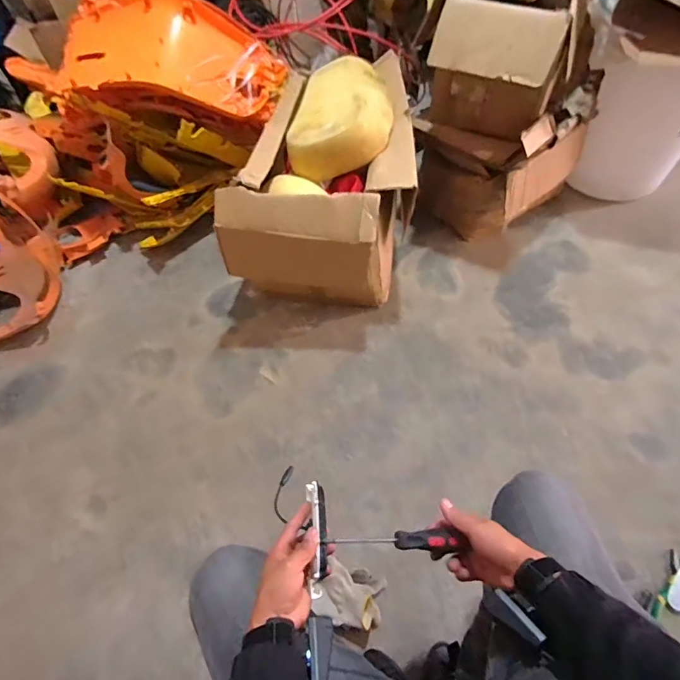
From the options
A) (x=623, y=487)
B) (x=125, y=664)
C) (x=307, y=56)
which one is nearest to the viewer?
(x=125, y=664)

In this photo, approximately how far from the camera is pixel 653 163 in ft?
4.859

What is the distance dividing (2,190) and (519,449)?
1.669 m

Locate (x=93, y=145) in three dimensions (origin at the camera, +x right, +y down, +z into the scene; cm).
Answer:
(-85.2, -66.8, 150.1)

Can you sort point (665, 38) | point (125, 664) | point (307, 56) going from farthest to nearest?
point (307, 56)
point (665, 38)
point (125, 664)

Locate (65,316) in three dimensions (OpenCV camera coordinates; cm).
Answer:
(-89.5, -7.4, 139.6)

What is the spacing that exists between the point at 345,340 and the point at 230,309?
0.391m

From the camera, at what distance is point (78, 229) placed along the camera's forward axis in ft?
5.250

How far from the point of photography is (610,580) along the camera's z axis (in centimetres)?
54.7

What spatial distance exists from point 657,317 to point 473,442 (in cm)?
69.2

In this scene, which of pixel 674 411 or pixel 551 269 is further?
pixel 551 269

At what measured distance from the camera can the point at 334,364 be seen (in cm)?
124.4

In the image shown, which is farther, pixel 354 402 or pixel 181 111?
pixel 181 111

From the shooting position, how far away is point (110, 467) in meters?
1.069

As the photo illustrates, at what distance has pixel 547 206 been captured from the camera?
5.110 ft

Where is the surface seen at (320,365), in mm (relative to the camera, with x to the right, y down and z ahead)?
(-58, 73, 1240)

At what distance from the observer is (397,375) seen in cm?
120.3

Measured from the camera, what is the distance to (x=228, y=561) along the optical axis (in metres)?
0.563

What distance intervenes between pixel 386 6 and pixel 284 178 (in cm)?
132.7

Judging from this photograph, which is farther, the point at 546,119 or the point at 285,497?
the point at 546,119

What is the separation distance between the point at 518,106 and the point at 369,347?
73.0cm

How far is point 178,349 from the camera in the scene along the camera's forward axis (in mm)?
1303

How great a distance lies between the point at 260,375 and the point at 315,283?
0.995ft
